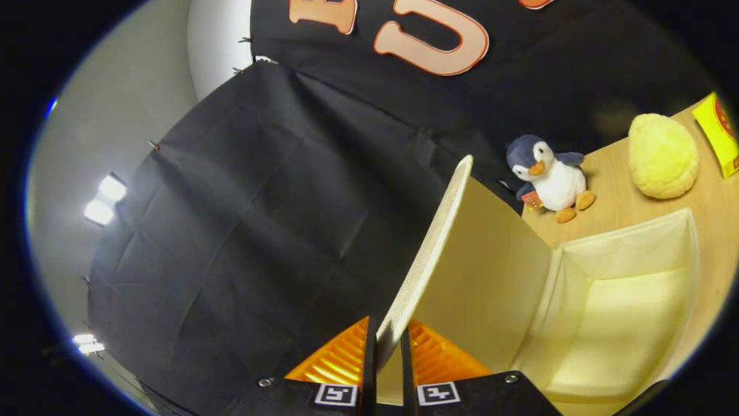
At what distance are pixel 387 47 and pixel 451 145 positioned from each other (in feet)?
1.613

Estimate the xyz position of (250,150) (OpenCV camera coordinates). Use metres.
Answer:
(-0.441, -0.248, 0.820)

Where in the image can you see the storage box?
(679, 238)

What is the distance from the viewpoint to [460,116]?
2.514 feet

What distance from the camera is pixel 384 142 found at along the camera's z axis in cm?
89.5

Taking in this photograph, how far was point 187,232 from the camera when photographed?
2.247 feet

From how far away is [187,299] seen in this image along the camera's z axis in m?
0.613

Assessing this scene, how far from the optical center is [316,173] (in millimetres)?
839

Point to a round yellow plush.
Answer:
[663,156]

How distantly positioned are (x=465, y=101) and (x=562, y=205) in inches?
19.13

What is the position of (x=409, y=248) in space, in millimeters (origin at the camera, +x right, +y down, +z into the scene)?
(133, 158, 818)

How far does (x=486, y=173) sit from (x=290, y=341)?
1.005m

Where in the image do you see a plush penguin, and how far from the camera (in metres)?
(550, 177), 0.426 metres

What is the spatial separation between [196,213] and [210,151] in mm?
278

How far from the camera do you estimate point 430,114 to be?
2.753 ft

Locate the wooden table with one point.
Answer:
(619, 219)

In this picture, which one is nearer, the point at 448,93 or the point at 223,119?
the point at 448,93

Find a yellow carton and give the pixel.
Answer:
(719, 133)

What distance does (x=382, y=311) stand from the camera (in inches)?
29.02

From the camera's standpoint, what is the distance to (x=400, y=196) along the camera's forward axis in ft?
2.849

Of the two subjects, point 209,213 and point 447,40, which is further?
point 209,213

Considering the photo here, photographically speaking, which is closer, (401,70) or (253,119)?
(401,70)
